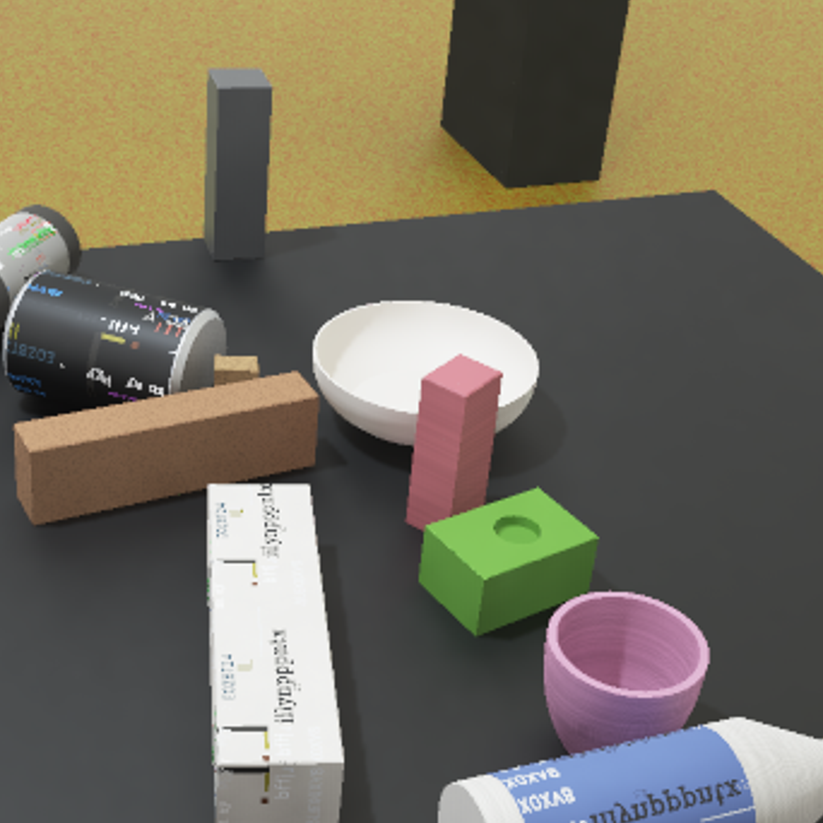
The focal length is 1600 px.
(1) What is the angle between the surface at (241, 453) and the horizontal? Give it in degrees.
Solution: 90°
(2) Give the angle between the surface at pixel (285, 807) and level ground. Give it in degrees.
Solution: 90°
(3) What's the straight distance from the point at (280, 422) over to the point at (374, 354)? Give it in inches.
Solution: 5 in
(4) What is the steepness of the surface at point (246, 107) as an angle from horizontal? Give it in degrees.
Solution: 90°
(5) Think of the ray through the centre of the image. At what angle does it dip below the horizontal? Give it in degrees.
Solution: 32°
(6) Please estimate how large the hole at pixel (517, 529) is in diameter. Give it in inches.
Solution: 1 in
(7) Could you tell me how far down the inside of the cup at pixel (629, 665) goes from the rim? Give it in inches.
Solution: 2 in
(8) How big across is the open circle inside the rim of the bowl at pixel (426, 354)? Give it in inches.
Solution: 5 in
